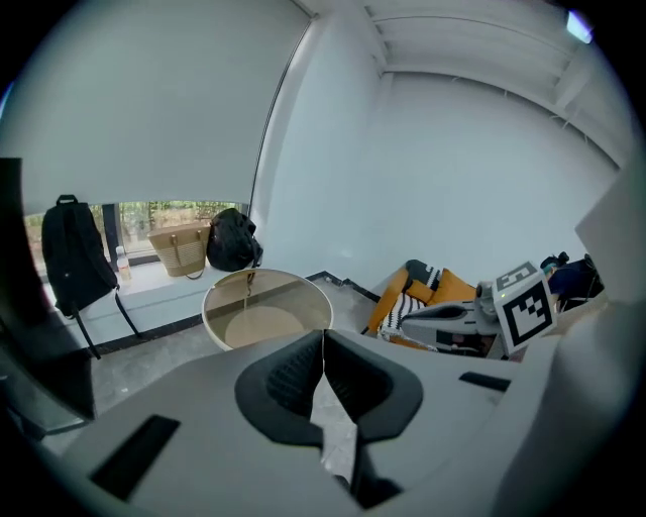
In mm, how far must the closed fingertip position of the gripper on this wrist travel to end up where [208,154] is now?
1110

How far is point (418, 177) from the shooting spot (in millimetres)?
1293

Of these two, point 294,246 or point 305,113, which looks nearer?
point 305,113

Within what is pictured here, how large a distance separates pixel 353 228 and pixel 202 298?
162.3 cm

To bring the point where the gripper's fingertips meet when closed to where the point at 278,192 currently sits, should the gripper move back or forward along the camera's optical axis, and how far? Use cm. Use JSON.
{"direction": "forward", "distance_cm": 86.8}

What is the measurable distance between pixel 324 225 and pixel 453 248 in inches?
52.14

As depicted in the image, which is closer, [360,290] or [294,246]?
[294,246]

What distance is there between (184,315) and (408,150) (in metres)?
2.38

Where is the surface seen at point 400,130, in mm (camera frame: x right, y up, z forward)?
(846, 1347, 1275)

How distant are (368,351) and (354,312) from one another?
5.098ft

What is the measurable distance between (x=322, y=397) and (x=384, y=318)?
0.66m

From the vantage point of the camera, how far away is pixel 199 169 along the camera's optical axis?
0.69 metres

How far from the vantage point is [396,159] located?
4.512 ft

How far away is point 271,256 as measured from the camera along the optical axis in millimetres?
1168

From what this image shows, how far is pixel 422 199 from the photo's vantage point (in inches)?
51.83

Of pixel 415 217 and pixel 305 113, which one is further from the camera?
pixel 415 217

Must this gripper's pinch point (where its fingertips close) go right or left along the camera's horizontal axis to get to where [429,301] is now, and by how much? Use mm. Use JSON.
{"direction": "right", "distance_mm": 916}

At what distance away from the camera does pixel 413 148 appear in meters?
1.25

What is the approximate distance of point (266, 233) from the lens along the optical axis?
3.442ft

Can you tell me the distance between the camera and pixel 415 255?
144.6 centimetres

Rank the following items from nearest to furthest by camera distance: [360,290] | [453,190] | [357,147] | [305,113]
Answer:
[305,113] < [453,190] < [357,147] < [360,290]

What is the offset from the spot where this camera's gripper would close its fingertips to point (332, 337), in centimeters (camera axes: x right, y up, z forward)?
(-0.1, -0.2, -1.6)

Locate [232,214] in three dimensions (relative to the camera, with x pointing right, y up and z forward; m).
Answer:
(-0.530, 0.241, 0.818)

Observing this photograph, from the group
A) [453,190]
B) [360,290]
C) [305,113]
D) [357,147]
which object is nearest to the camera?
[305,113]

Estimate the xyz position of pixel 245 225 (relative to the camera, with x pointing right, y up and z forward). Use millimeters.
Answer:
(-443, 171, 828)

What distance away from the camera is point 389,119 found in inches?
51.28

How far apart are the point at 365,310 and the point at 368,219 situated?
39.96 inches
